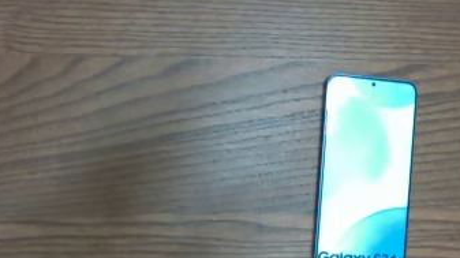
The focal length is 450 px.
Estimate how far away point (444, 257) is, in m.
0.372
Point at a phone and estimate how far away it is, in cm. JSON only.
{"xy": [363, 189], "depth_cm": 35.2}
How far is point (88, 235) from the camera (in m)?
0.330
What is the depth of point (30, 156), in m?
0.324
